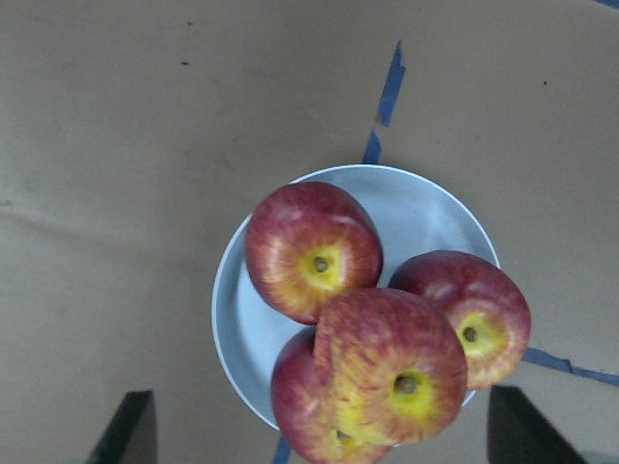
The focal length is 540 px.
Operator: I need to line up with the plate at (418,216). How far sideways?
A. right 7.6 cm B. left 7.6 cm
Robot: A
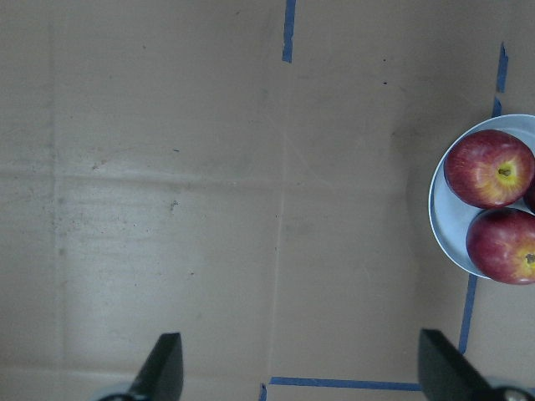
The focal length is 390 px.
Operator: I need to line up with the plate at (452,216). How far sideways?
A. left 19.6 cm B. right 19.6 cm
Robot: B
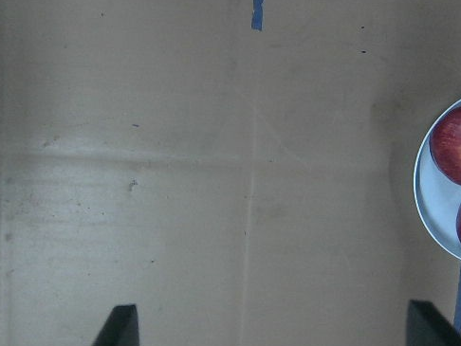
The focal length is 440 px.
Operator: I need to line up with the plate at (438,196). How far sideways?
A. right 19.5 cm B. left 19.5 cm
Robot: A
